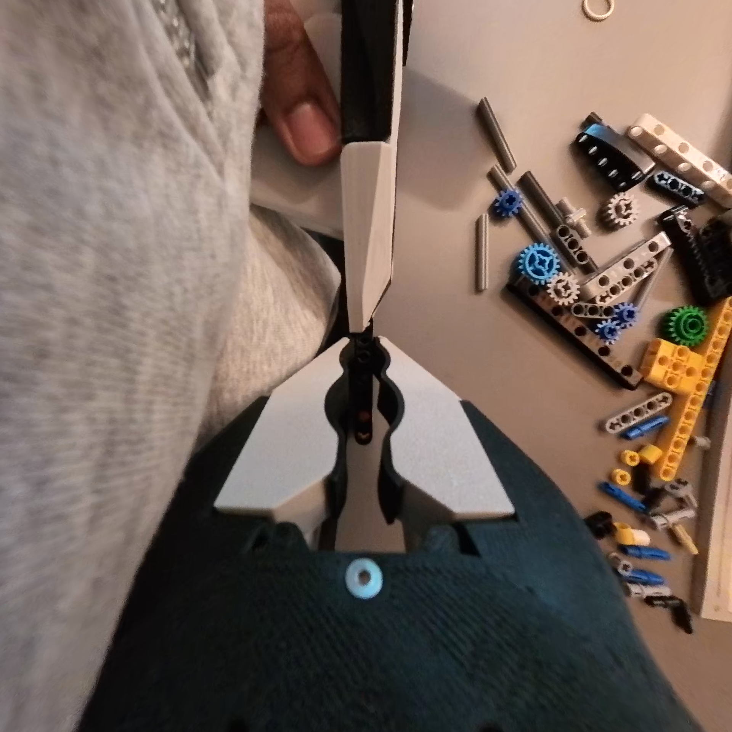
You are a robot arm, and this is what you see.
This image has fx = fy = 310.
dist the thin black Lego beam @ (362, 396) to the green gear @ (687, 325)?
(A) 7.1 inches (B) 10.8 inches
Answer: (A) 7.1 inches
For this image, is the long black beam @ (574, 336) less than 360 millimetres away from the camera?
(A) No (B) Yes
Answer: (B) Yes
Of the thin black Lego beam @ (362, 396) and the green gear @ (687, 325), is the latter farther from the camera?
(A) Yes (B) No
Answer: (A) Yes
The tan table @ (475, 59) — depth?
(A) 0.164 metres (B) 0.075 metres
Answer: (A) 0.164 metres
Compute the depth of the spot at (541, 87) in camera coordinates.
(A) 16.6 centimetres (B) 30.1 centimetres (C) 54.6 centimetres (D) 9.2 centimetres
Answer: (A) 16.6 centimetres
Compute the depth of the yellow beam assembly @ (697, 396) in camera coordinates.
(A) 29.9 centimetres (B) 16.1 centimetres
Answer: (B) 16.1 centimetres
